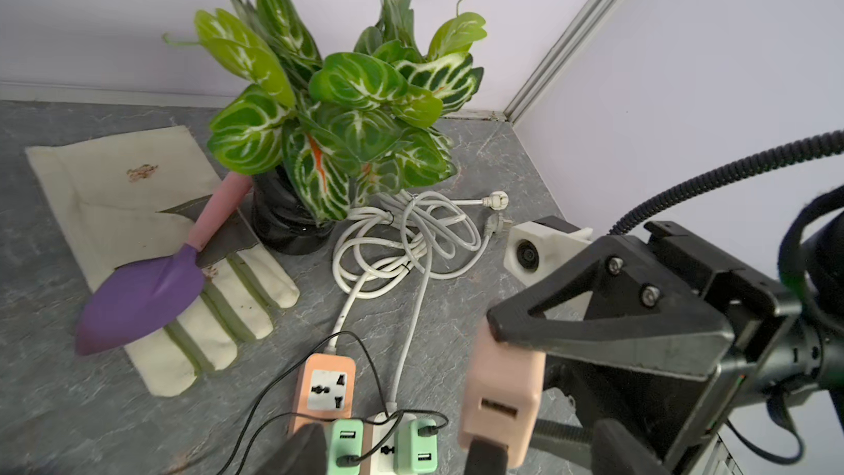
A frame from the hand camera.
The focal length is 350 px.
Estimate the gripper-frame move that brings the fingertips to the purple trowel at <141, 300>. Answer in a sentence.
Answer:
Go 27.4 cm to the left, 9.0 cm down and 19.1 cm forward.
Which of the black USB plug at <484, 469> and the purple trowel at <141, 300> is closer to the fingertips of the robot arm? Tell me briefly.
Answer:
That's the black USB plug.
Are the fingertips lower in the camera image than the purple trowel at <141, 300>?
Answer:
Yes.
